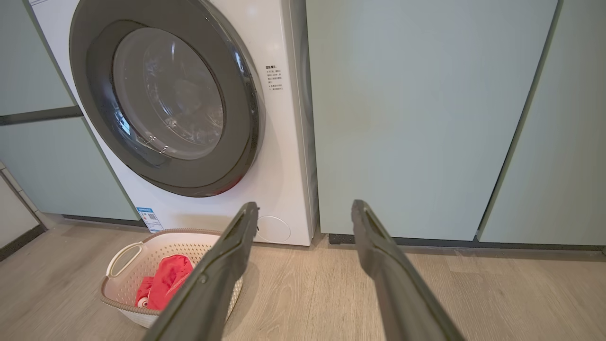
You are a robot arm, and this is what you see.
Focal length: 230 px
> Between point (56,268) and point (90,63), which is further from where the shot was taken?
Point (56,268).
> From where the camera is, is point (175,47) the more distant one compared to point (489,273)?
No.
> Is the camera more than 300 mm away from point (355,170)?
Yes.
> Distance of point (484,104) from the lens?
434 mm.
> What's the depth of point (321,97) in this frame?
476 mm.
